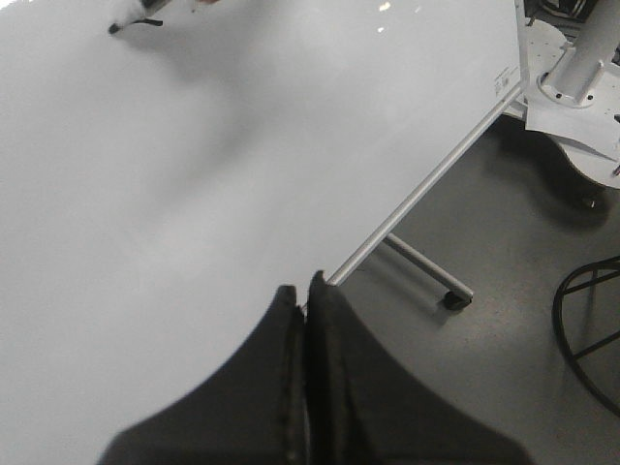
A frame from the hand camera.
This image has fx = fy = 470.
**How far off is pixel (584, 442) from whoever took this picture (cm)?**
approx. 115.0cm

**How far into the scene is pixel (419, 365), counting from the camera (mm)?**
approx. 1213mm

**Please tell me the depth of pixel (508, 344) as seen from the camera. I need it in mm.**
approx. 1282mm

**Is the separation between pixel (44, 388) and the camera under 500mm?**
yes

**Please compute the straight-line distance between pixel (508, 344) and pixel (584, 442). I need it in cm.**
approx. 27.3cm

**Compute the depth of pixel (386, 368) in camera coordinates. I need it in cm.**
approx. 8.5cm

